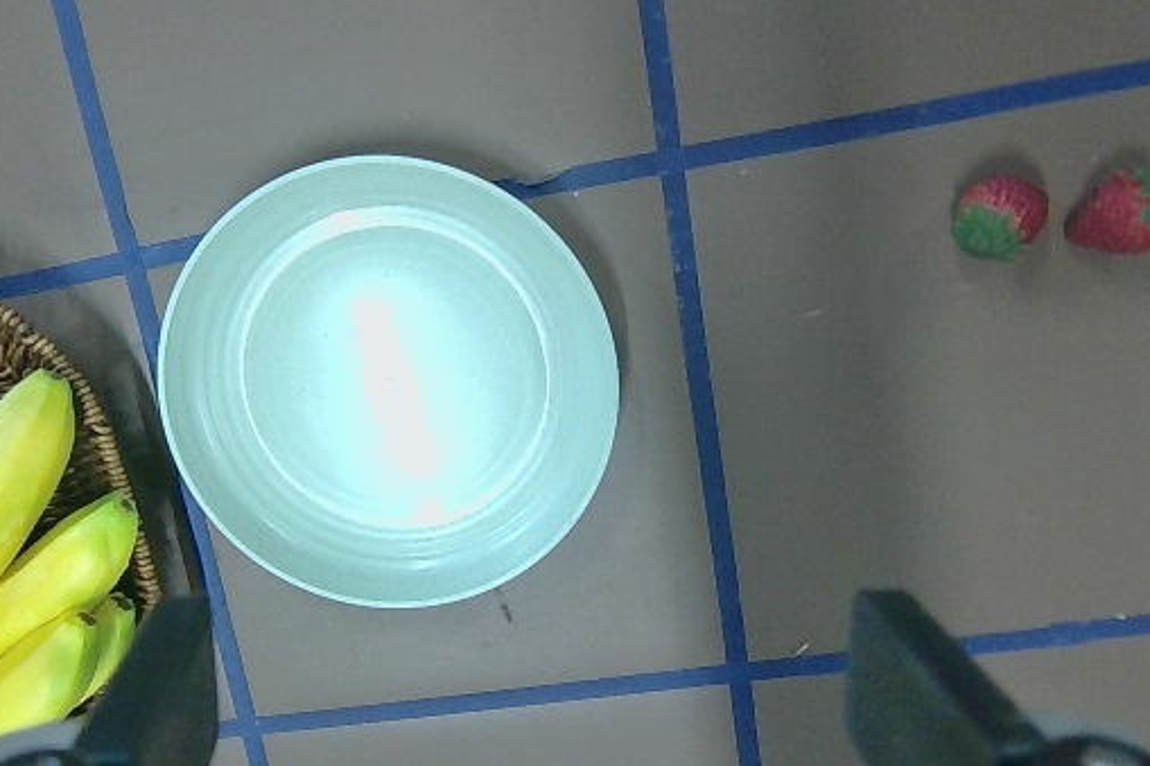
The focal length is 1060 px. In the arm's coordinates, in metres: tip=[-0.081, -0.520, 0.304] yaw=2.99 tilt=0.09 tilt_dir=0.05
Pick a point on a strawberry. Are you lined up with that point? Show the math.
Strawberry: at (1002, 211)
Where the gripper would land: (558, 295)
Error right in the picture ≈ 0.167 m
Error up in the picture ≈ 0.034 m
Picture right, in the arm's axes = (cos(yaw), sin(yaw)) = (cos(2.99), sin(2.99)) = (-0.989, 0.151)
Picture up, in the arm's axes = (-sin(yaw), cos(yaw)) = (-0.151, -0.989)
Move = error right × picture right + error up × picture up = 0.167 × (-0.989, 0.151) + 0.034 × (-0.151, -0.989) = (-0.170, -0.008) m
New position = tip + move = (-0.081, -0.520) + (-0.170, -0.008) = (-0.251, -0.528) m
Distance to move = √((-0.170)² + (-0.008)²) = 0.170 m
Lined up (within 0.02 m)? 0.170 ≥ 0.02, so no
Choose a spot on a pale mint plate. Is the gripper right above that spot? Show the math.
Pale mint plate: at (387, 380)
Where the gripper would land: (558, 295)
Error right in the picture ≈ -0.074 m
Error up in the picture ≈ -0.040 m
Picture right, in the arm's axes = (cos(yaw), sin(yaw)) = (cos(2.99), sin(2.99)) = (-0.989, 0.151)
Picture up, in the arm's axes = (-sin(yaw), cos(yaw)) = (-0.151, -0.989)
Move = error right × picture right + error up × picture up = -0.074 × (-0.989, 0.151) + (-0.040) × (-0.151, -0.989) = (0.079, 0.028) m
New position = tip + move = (-0.081, -0.520) + (0.079, 0.028) = (-0.002, -0.492) m
Distance to move = √(0.079² + 0.028²) = 0.084 m
Lined up (within 0.02 m)? 0.084 ≥ 0.02, so no
